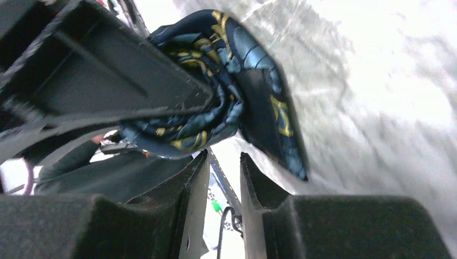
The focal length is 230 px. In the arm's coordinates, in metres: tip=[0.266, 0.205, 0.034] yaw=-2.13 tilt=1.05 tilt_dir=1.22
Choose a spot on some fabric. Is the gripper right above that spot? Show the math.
Fabric: pixel (207, 42)
Where the gripper would land: (250, 143)
Error right in the image ≈ -0.041 m
Error up in the image ≈ 0.053 m
Image right, in the arm's axes = (cos(yaw), sin(yaw)) = (cos(-2.13), sin(-2.13)) = (-0.531, -0.848)
Image up, in the arm's axes = (-sin(yaw), cos(yaw)) = (0.848, -0.531)
Move = error right · image right + error up · image up = -0.041 · (-0.531, -0.848) + 0.053 · (0.848, -0.531) = (0.067, 0.007) m
Goal = tip + move = (0.266, 0.205) + (0.067, 0.007) = (0.333, 0.212) m
Distance to move = √(0.067² + 0.007²) = 0.067 m
Lined up (within 0.02 m)? 0.067 ≥ 0.02, so no
